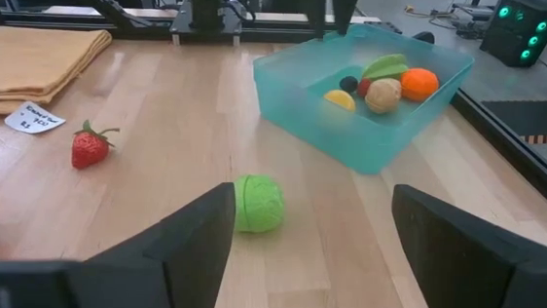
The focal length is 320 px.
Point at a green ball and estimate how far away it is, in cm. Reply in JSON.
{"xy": [259, 218], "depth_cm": 24.8}
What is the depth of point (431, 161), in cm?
35.8
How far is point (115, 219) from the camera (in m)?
0.267
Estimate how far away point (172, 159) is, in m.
0.329
